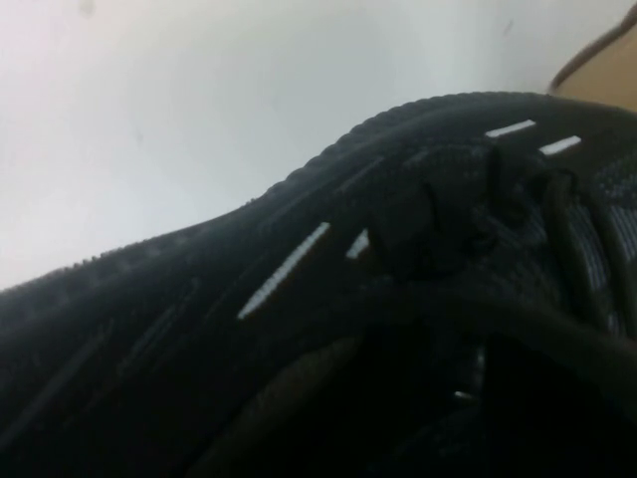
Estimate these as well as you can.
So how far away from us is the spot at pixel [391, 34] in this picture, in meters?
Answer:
0.357 m
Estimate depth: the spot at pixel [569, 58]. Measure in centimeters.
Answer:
36.2 cm
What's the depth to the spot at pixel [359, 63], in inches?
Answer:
13.9 in
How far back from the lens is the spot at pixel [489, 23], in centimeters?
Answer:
36.2 cm
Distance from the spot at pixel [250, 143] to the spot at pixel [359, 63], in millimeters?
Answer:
81 mm
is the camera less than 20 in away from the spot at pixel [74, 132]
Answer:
yep
